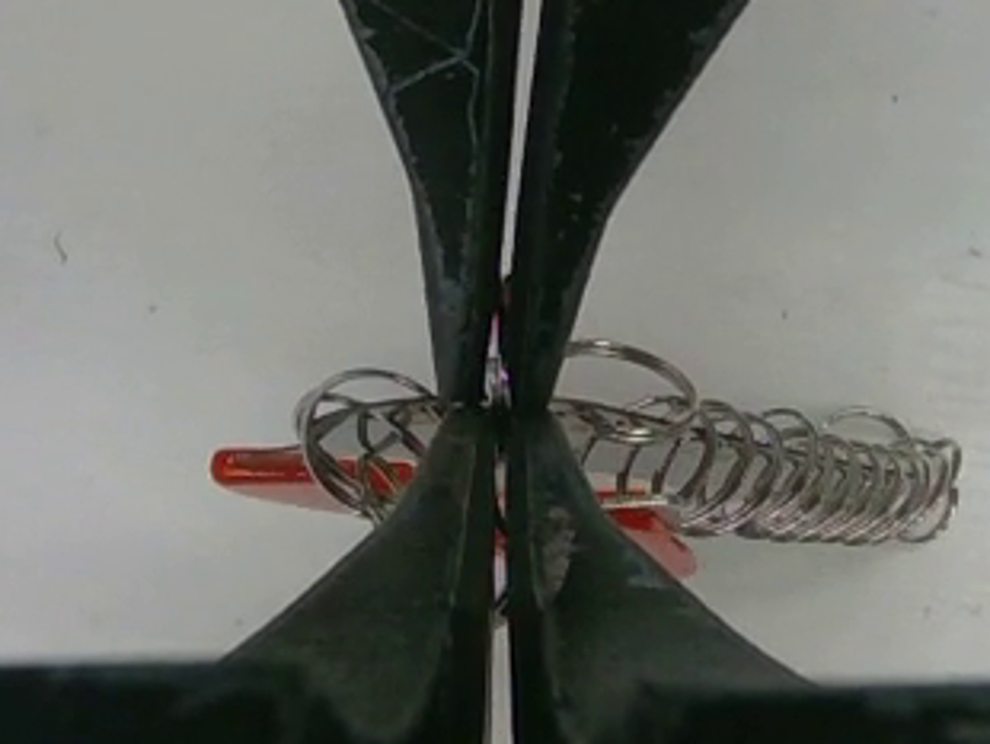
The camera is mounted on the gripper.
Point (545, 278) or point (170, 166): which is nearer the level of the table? point (170, 166)
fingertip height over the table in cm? 14.4 cm
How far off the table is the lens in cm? 28.6 cm
